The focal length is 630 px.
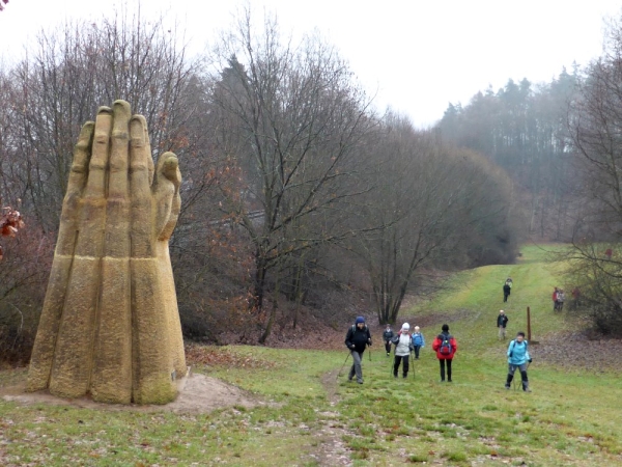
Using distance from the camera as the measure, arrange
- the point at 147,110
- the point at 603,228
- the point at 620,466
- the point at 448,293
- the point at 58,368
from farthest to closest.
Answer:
the point at 448,293 → the point at 603,228 → the point at 147,110 → the point at 58,368 → the point at 620,466

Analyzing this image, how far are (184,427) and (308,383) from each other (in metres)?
7.09

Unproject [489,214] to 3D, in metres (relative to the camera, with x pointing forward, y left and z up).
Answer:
(67.81, -19.11, 2.05)

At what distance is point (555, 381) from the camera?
886 inches

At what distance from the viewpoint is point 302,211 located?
110ft

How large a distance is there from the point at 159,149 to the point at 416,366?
1251 cm

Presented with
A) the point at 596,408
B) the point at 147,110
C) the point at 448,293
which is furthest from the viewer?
the point at 448,293

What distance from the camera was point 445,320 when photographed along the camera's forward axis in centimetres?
4144

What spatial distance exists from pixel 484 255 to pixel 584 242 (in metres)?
39.9

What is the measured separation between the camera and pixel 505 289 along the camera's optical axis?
146 ft

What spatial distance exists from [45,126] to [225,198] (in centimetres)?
869

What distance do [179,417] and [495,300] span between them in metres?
37.9

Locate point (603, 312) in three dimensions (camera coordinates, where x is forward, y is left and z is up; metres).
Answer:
(31.59, -14.58, -3.95)

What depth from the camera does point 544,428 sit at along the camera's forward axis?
42.6 feet

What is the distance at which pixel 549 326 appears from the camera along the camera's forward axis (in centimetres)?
3591

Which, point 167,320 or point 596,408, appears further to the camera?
point 596,408

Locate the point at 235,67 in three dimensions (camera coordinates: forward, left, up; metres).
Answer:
(34.38, 4.07, 8.96)

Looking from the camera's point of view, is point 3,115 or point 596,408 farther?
point 3,115

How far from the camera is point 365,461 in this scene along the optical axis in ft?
32.8

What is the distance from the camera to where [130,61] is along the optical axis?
2409 cm

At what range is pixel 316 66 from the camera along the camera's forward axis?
111 ft

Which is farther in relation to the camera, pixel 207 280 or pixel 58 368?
pixel 207 280

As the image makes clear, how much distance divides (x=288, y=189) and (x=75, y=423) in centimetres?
2510
